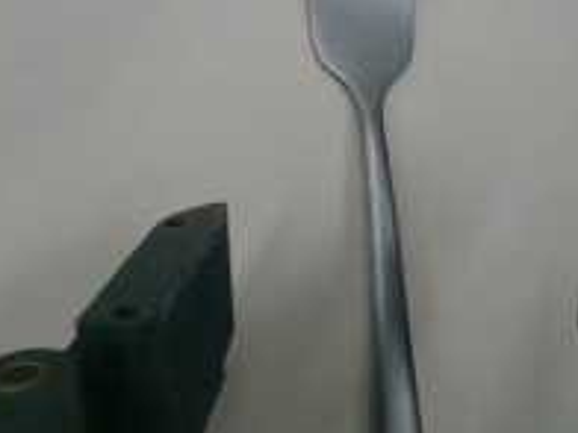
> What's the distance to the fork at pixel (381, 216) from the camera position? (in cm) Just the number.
13.6
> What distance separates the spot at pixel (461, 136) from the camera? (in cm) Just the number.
14.1
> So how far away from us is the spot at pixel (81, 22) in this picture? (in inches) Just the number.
5.4
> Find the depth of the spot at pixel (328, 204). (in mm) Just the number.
135
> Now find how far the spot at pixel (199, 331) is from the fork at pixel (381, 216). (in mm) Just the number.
64
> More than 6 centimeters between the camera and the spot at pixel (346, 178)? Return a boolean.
True
